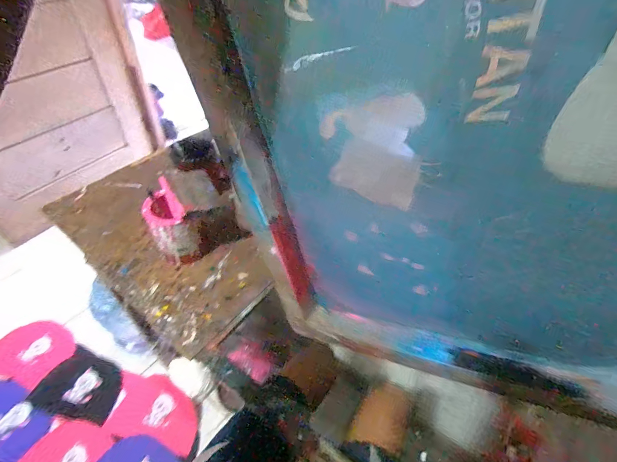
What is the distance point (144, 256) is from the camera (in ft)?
2.408

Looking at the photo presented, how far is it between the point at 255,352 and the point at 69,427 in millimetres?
681

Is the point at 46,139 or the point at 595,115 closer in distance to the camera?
the point at 595,115

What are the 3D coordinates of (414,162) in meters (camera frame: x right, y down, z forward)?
(0.090, -0.058, 0.272)

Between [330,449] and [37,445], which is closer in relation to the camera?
[330,449]

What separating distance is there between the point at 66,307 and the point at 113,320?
82.8 centimetres

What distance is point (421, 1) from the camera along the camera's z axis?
0.206 m

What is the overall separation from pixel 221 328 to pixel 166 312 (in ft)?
0.387

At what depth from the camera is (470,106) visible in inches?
8.96

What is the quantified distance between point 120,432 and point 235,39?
1253 millimetres

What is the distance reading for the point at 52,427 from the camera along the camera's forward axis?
40.63 inches

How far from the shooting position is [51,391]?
1091mm

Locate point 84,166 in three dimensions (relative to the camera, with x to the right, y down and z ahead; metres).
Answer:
(-1.159, -0.332, 1.659)

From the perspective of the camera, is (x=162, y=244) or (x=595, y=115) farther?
(x=162, y=244)

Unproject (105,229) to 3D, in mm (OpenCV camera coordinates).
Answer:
(-499, -5, 788)

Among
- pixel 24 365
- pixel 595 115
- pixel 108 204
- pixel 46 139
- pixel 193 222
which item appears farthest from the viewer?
pixel 46 139

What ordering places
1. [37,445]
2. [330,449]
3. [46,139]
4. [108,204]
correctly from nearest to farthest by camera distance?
[330,449], [108,204], [37,445], [46,139]

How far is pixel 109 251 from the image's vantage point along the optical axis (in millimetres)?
744

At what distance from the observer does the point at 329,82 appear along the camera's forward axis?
0.263 meters

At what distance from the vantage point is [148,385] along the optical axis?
3.702ft

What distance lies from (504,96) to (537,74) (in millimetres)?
20

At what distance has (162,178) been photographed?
0.691 m

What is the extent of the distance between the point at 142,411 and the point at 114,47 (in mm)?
1616
